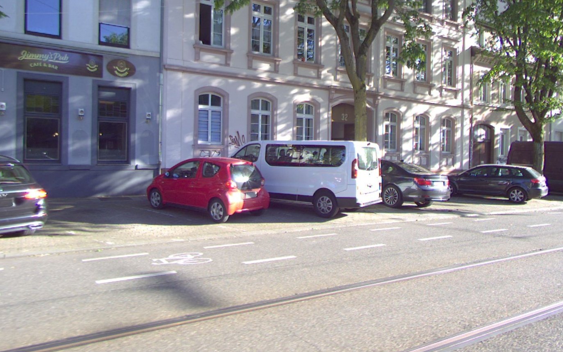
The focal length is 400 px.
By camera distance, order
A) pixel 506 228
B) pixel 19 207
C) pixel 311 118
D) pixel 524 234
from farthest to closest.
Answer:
pixel 311 118 → pixel 506 228 → pixel 524 234 → pixel 19 207

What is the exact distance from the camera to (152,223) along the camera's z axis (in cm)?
849

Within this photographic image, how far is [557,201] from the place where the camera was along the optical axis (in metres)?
16.1

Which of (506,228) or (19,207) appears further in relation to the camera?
(506,228)

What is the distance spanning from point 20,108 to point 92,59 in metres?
2.60

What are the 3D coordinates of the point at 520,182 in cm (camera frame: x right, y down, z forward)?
(917, 24, 1613)

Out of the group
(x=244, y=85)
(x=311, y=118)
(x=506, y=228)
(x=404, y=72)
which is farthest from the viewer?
(x=404, y=72)

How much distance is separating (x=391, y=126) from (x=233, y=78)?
9534mm

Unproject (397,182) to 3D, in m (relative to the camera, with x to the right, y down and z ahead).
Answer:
(3.57, 0.18, 12.74)

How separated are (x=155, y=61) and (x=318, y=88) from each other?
7.25m

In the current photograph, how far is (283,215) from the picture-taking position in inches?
396

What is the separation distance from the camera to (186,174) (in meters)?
10.0

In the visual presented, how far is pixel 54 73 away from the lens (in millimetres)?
12058

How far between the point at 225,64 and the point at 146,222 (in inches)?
335

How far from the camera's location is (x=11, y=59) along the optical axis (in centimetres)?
1135

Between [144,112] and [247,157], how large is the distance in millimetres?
4273

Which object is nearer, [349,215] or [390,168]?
[349,215]

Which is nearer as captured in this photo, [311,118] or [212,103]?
[212,103]

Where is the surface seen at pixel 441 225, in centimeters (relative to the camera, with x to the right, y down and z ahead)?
(360, 106, 940)

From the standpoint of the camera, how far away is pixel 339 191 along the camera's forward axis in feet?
34.3

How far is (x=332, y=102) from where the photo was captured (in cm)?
1919

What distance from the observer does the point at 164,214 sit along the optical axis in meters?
9.45

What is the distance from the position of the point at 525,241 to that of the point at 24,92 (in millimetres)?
13404
